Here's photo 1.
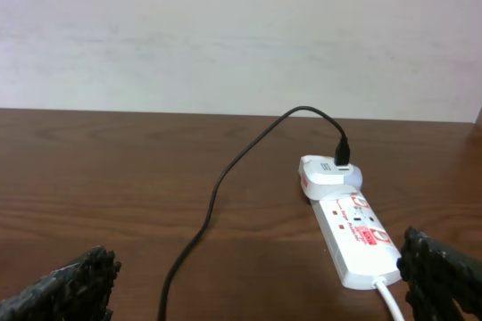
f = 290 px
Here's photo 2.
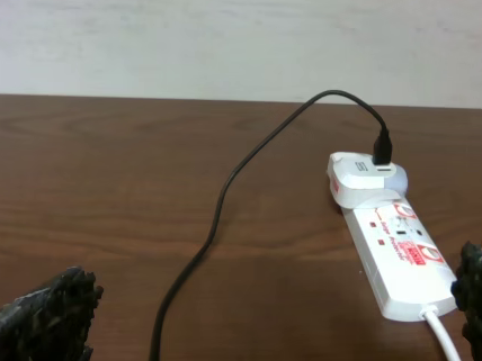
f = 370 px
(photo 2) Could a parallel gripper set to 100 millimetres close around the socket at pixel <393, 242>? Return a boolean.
true
